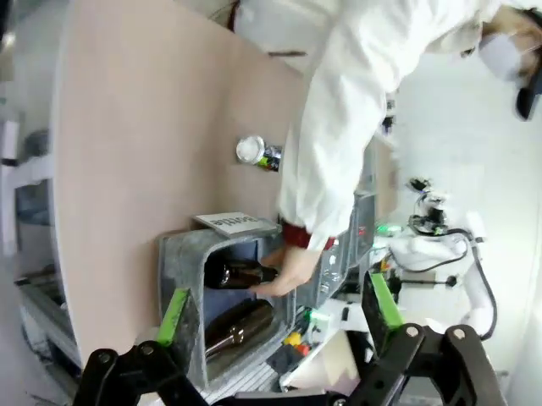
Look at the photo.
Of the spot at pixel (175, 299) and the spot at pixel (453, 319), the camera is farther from the spot at pixel (453, 319).
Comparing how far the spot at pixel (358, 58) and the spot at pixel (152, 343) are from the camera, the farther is the spot at pixel (358, 58).
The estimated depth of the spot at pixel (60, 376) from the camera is 0.690 m.
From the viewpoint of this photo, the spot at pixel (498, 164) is 2.751 m away.
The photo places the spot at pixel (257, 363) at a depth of 0.476 m.
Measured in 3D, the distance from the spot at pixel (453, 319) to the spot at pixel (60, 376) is 3.186 m.
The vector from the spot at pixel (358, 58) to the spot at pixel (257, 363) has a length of 0.497 m.
